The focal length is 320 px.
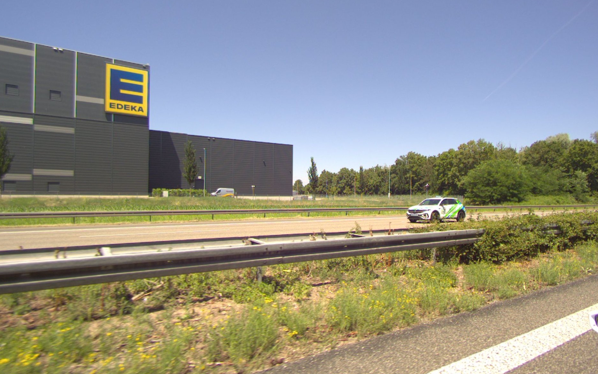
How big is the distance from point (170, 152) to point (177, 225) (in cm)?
6619

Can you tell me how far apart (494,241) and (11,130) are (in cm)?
7715

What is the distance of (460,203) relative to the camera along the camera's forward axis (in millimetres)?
20523

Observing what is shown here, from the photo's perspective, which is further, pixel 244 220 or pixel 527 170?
pixel 527 170

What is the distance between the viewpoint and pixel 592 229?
32.7 feet

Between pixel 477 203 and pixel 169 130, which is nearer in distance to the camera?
pixel 477 203

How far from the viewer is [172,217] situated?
21192 mm

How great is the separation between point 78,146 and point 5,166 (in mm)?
20067

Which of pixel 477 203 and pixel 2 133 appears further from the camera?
pixel 2 133

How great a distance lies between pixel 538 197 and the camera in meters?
64.3

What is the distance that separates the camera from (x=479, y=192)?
70841 mm

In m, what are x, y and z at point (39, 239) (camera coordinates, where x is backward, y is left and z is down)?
(-10.48, 8.65, 1.68)

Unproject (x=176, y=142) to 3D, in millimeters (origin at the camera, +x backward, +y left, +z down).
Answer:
(-77823, 30268, -10458)

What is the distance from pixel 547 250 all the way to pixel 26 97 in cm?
7893

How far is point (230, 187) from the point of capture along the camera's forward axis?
3129 inches

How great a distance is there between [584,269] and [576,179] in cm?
8655

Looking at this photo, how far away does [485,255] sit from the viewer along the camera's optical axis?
6.91 metres

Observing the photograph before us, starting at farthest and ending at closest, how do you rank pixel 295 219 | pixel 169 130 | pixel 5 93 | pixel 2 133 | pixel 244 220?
1. pixel 169 130
2. pixel 5 93
3. pixel 2 133
4. pixel 295 219
5. pixel 244 220

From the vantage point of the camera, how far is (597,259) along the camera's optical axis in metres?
7.57

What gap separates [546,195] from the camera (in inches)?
2674

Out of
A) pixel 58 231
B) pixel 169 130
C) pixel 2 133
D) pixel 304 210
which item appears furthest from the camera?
pixel 169 130

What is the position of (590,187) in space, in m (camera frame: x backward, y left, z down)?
(-79.37, -73.14, 0.22)

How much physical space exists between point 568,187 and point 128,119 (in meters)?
99.7
